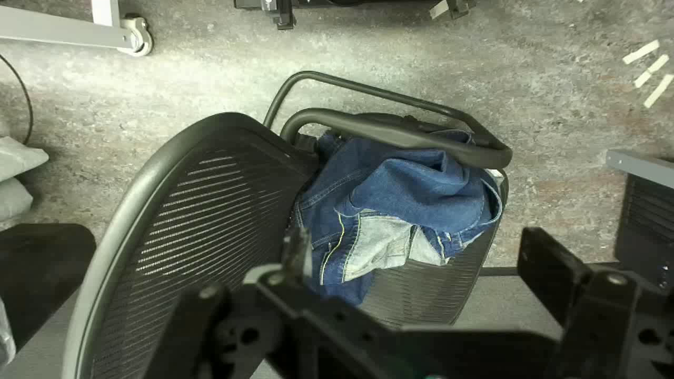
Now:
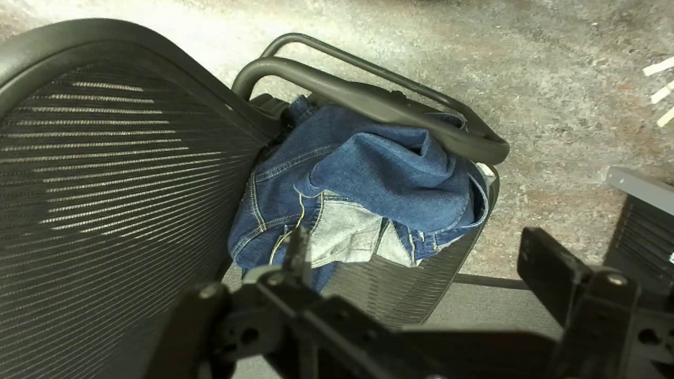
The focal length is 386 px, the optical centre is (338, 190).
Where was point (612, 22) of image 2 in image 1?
[587, 21]
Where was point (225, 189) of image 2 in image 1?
[278, 219]
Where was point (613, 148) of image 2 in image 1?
[608, 133]
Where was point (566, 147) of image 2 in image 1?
[564, 137]
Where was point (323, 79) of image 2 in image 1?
[353, 120]
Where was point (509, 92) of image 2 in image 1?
[504, 96]
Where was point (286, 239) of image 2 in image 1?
[333, 254]
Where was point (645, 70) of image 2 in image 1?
[625, 59]
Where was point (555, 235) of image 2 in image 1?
[566, 221]
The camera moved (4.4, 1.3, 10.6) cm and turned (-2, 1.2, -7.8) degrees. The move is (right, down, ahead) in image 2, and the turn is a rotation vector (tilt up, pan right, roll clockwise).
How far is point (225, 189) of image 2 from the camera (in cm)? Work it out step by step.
Match in image 1: (278, 219)
Lens distortion: small
Corrected for the turn = (278, 219) rotated by (2, -1.2, 7.8) degrees = (267, 197)
Shift in x = 267 - 225 = 42 px
Pixels from centre = 267 - 338 = -71 px
Depth = (focal length * move right - pixels from centre * move ahead) / shift = (386 * 4.4 - (-71) * 10.6) / 42 = (1698.4 - (-752.6)) / 42 = 2451 / 42 = 58.4 cm
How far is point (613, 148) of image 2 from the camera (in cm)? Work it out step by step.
Match in image 1: (608, 133)
Lens distortion: small
Corrected for the turn = (608, 133) rotated by (2, -1.2, 7.8) degrees = (603, 156)
Shift in x = 603 - 613 = -10 px
Pixels from centre = 603 - 338 = 265 px
Depth = (focal length * move right - pixels from centre * move ahead) / shift = (386 * 4.4 - 265 * 10.6) / (-10) = (1698.4 - 2809) / (-10) = -1110.6 / (-10) = 111.1 cm
